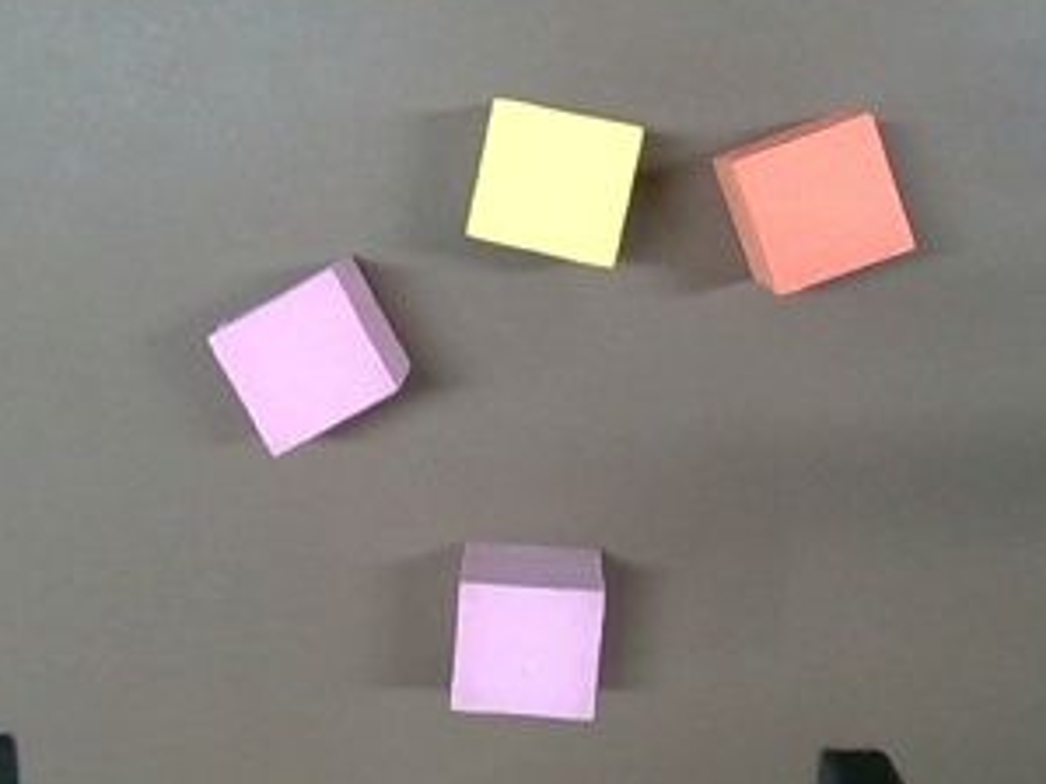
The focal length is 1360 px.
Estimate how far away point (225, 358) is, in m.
0.58
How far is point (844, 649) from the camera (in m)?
0.65
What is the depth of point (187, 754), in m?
0.66
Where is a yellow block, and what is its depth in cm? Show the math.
Pixel: (550, 194)
Edges: (482, 168), (626, 197)
Size in pixels = sqrt((626 - 482)**2 + (197 - 168)**2) = 147 px
Actual size ~ 6.1 cm
Depth = focal length * actual size / size in pixels = 1360 * 6.1 / 147 = 56.4 cm
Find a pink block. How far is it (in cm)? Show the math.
Pixel: (529, 607)
Edges: (522, 716), (535, 549)
Size in pixels = sqrt((535 - 522)**2 + (716 - 549)**2) = 168 px
Actual size ~ 7.4 cm
Depth = focal length * actual size / size in pixels = 1360 * 7.4 / 168 = 59.9 cm
